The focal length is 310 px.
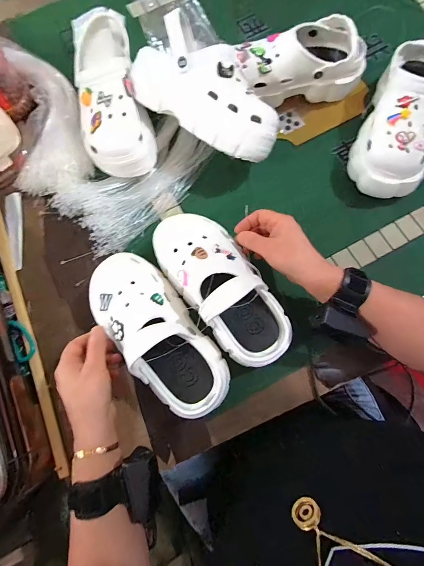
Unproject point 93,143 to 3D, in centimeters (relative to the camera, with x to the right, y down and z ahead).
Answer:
(-18.6, -21.8, 48.6)

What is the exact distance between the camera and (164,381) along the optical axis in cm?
40.4

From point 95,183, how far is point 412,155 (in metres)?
0.497

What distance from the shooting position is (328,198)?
51.5 centimetres

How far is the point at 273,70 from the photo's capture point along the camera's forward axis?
49.7 centimetres

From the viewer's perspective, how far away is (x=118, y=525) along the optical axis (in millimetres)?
339

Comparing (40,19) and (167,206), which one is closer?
(167,206)

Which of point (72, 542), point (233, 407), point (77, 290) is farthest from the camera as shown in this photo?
point (77, 290)

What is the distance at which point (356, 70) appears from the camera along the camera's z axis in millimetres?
517

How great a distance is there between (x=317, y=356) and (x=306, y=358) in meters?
0.017

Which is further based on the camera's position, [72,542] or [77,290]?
[77,290]

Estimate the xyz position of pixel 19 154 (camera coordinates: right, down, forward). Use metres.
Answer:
(-0.317, -0.212, 0.512)

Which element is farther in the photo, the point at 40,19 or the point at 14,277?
the point at 40,19

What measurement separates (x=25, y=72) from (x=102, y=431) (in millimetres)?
624

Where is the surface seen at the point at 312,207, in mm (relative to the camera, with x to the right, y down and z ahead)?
(169, -126, 520)

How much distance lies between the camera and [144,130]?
0.498 metres

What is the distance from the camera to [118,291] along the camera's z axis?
41.2 cm

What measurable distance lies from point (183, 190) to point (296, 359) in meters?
0.333

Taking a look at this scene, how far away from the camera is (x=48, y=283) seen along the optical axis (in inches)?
20.08

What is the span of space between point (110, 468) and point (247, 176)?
475mm

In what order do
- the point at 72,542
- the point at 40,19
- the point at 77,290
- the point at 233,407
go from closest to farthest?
the point at 72,542 < the point at 233,407 < the point at 77,290 < the point at 40,19

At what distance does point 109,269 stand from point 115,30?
375 millimetres

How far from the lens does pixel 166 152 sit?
55.2 cm
